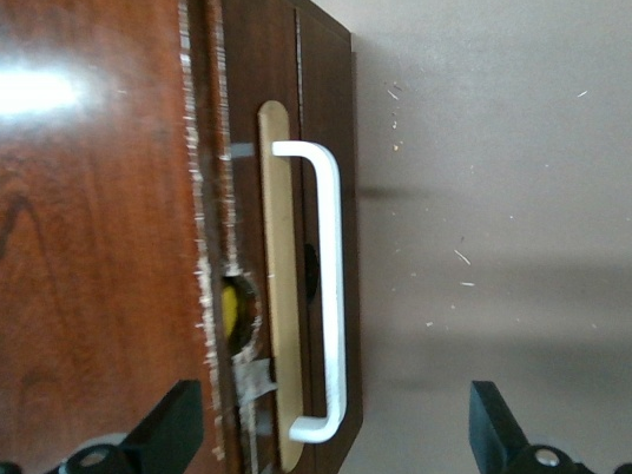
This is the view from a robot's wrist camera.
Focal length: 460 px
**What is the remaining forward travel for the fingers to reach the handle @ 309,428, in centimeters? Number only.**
7.7

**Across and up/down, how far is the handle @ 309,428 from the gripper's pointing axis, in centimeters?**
1.8 left, then 5.3 down

